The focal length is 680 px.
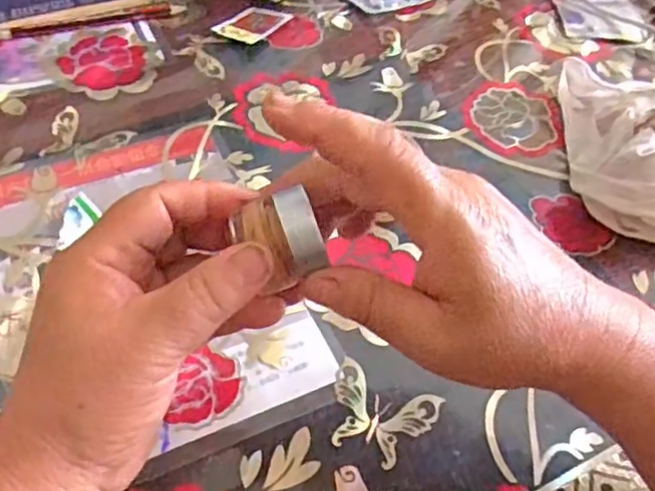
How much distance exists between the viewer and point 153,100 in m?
0.457

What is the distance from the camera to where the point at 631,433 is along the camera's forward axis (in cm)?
25.6

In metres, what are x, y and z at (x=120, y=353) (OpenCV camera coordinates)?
(-0.066, 0.035, 0.215)

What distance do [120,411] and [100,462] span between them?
2.1cm

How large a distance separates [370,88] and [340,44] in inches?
2.08

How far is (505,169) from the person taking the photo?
439 millimetres

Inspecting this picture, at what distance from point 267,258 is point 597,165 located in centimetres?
25.0

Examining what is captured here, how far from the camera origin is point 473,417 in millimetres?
329

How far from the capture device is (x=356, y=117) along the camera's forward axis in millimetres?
219

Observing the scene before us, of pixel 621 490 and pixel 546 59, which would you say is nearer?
pixel 621 490

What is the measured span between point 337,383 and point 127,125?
227 mm

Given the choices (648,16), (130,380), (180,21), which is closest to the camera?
(130,380)

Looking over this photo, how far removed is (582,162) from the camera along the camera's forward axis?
16.10 inches

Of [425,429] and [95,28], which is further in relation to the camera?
[95,28]

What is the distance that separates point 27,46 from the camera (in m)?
0.476

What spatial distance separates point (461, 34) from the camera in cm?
53.4

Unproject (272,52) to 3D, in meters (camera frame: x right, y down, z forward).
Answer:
(-0.040, -0.141, 0.493)

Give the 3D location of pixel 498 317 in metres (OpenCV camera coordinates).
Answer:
(0.057, 0.024, 0.229)

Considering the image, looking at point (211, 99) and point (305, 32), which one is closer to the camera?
point (211, 99)

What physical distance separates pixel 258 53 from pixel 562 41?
24.1 cm

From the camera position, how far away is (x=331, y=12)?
20.95 inches

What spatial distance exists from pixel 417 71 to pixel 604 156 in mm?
158

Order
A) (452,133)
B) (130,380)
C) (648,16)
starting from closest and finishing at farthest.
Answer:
(130,380), (452,133), (648,16)
